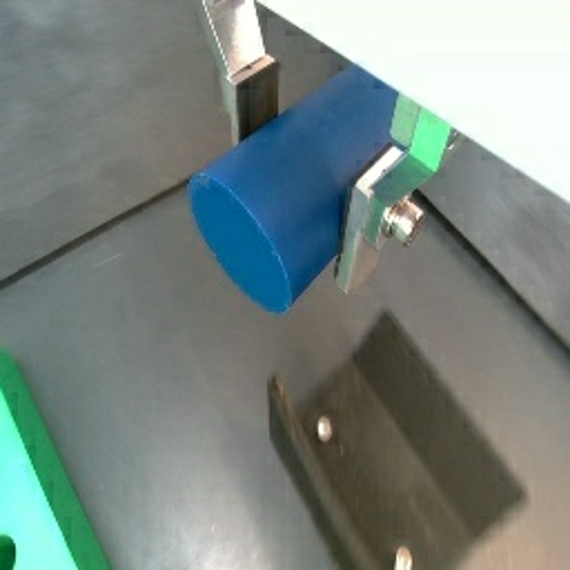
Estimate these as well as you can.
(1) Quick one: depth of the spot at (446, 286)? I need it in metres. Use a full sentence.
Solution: The range from the camera to the spot at (446, 286) is 0.311 metres.
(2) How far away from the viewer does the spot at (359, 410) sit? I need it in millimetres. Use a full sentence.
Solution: The distance from the camera to the spot at (359, 410) is 252 millimetres.
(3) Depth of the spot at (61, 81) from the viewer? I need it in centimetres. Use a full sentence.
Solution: The depth of the spot at (61, 81) is 29.7 centimetres.
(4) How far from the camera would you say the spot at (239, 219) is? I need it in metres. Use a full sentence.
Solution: The camera sees the spot at (239, 219) at a depth of 0.120 metres.
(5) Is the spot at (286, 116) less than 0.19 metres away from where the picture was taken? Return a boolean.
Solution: true
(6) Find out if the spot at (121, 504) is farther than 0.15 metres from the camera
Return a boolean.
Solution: true
